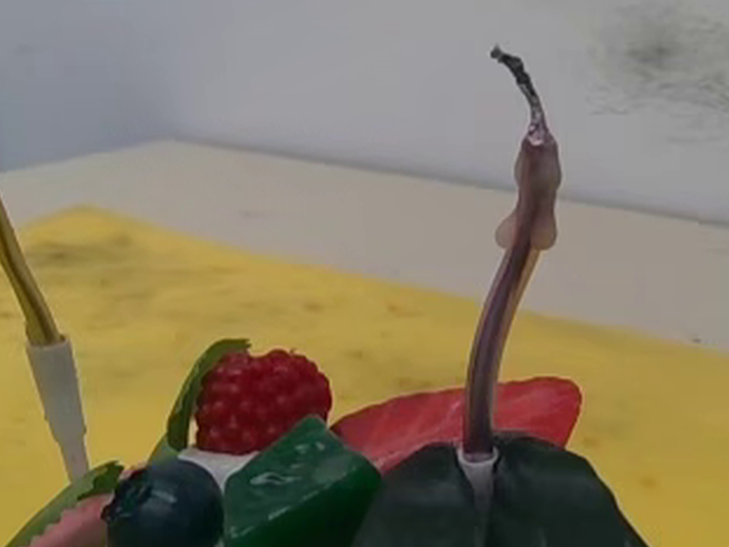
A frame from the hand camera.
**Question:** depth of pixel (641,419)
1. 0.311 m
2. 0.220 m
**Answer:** 1

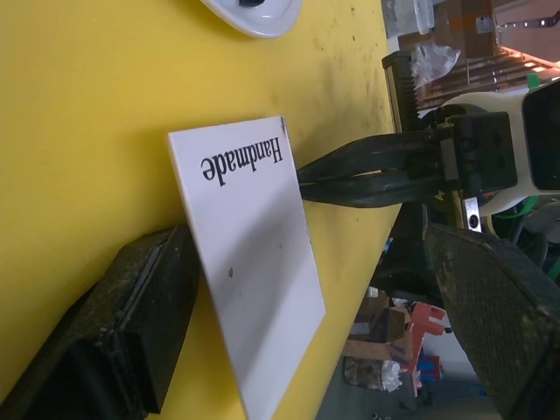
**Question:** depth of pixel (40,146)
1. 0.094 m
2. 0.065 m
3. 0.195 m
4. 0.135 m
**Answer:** 2

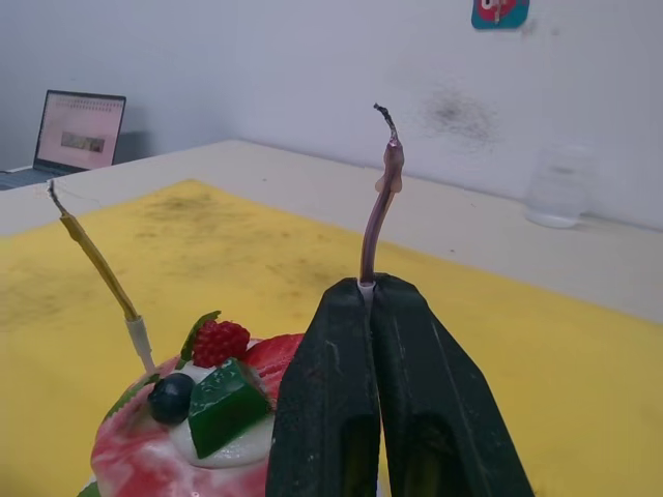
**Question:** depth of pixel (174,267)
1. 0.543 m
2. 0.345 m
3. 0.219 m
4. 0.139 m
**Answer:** 2

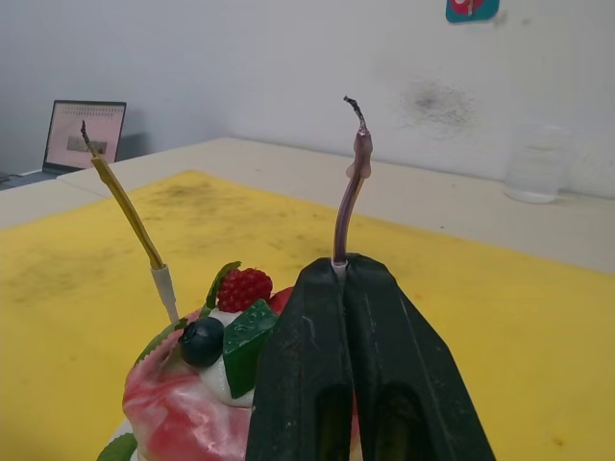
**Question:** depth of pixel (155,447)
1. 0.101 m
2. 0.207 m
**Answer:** 1

